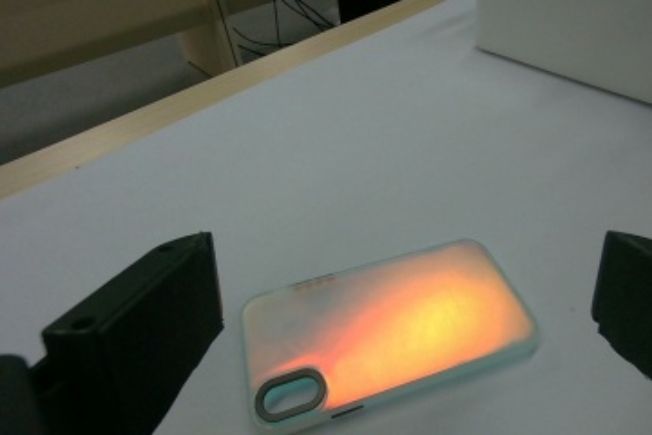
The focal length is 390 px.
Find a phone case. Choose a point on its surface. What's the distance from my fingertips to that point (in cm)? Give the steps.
Where the fingertips would meet: pixel (408, 243), depth: about 11.4 cm
Phone case: pixel (375, 330), depth: about 21.1 cm
Forward = object depth - fingertip depth = 21.1 - 11.4 = 9.7 cm
Right of the fingertips: about -0.9 cm
Down from the fingertips: about 5.3 cm
Total distance = sqrt(forward^2 + right^2 + down^2) = sqrt(9.7^2 + (-0.9)^2 + 5.3^2) = 11.1 cm
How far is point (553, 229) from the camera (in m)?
0.257
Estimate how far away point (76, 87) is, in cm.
186.9
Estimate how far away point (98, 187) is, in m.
0.303
